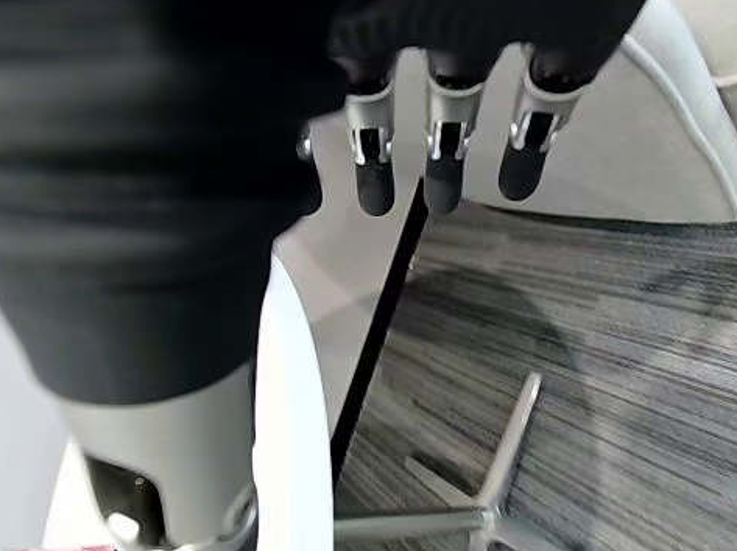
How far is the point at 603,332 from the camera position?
72.2cm

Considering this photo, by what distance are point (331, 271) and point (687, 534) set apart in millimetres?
683

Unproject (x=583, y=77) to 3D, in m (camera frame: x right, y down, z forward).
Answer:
(0.042, -0.039, 0.100)

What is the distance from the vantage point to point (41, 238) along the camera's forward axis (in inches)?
1.71

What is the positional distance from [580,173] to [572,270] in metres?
0.31

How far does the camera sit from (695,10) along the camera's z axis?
1.098ft

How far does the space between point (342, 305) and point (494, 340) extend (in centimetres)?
31.8

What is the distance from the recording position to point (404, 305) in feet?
3.37

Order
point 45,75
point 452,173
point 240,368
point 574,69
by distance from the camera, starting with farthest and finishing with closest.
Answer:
point 452,173, point 574,69, point 240,368, point 45,75

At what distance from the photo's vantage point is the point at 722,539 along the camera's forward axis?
1.822 feet

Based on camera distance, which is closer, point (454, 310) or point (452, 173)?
point (452, 173)

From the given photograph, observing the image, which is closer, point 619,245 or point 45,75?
point 45,75

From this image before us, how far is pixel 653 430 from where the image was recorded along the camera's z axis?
638mm

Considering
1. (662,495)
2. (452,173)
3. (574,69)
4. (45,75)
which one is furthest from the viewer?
(662,495)

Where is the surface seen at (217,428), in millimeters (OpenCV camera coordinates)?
(-19, 19, 60)

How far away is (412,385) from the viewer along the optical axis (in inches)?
37.22

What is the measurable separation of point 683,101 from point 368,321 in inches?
30.31

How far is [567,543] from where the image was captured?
66.7 centimetres

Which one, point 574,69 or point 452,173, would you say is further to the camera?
point 452,173

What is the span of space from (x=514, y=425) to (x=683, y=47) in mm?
573

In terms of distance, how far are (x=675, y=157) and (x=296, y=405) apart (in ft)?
1.17

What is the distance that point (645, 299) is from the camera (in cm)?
69.4

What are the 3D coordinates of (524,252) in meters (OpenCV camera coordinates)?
(0.268, -0.039, 0.858)
